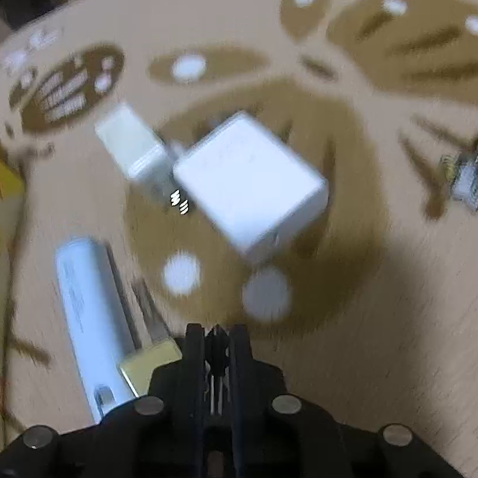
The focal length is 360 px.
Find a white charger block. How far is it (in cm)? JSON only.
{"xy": [259, 193], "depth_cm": 16.4}
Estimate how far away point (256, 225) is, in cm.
16.0
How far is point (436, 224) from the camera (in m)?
0.153
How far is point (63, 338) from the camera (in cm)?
19.1
